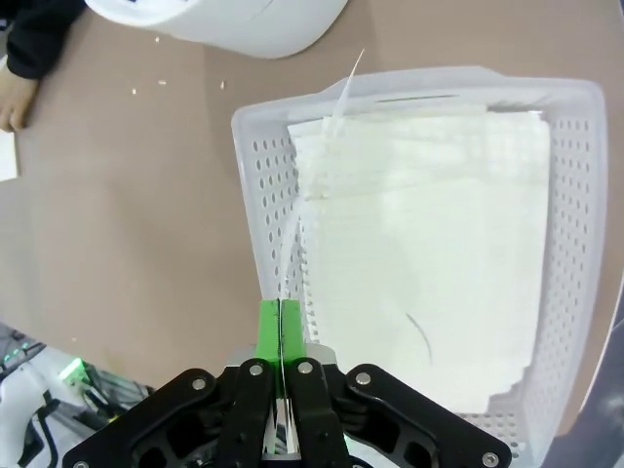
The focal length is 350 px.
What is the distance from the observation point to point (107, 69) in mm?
303

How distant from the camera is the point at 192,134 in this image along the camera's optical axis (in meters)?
0.294

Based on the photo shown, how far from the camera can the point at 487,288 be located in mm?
250

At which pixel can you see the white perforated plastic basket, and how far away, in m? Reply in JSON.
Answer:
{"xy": [264, 235], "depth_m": 0.224}

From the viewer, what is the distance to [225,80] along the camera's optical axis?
0.882 ft

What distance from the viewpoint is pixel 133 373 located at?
44.3 centimetres

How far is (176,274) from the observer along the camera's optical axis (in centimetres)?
34.9

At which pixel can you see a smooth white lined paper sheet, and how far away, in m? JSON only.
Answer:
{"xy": [310, 186], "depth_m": 0.253}

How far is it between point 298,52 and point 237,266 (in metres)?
0.193

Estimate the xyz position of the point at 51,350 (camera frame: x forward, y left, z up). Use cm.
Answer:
(69.4, 66.2, -27.5)

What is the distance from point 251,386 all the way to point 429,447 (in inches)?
2.00

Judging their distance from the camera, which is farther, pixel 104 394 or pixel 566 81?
pixel 104 394

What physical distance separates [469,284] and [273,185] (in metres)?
0.164

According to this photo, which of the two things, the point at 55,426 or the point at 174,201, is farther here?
the point at 55,426

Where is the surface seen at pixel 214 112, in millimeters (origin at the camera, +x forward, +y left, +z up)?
(280, 83, 110)

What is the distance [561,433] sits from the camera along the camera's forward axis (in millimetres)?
268

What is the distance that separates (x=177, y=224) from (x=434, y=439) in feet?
1.013

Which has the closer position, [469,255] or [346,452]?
[346,452]

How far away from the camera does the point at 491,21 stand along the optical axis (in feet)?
0.636
